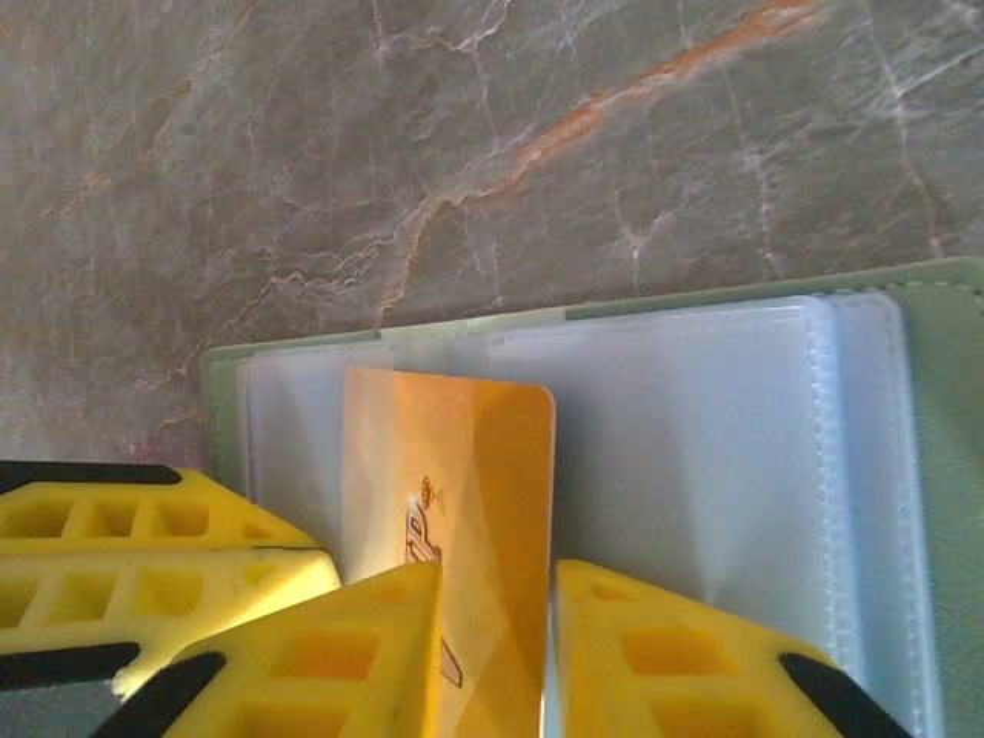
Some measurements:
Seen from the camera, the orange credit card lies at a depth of 10 centimetres.
